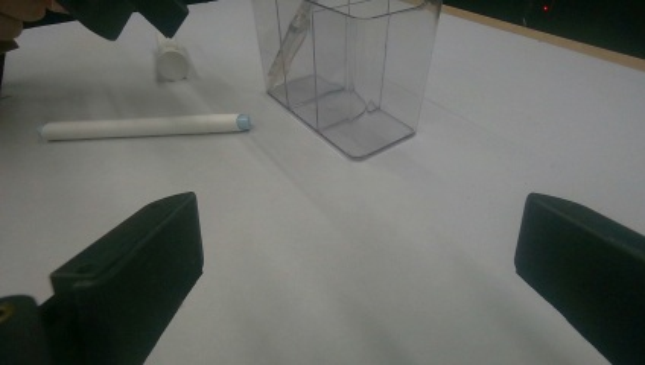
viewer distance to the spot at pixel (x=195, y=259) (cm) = 7.8
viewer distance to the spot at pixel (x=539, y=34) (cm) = 44.9
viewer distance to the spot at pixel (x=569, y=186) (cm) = 19.6
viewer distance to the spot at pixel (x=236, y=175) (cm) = 20.6
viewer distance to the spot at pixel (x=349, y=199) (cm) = 18.9
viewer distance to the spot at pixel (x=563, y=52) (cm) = 34.6
